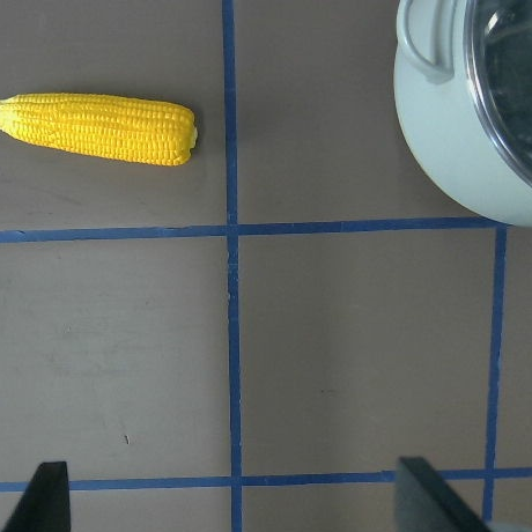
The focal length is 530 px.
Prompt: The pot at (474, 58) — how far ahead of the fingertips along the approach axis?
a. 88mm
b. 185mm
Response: b

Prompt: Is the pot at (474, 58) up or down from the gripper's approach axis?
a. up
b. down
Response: a

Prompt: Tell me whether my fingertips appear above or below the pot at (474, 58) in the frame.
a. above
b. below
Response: b

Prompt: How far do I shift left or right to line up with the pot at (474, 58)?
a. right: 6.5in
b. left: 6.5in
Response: a

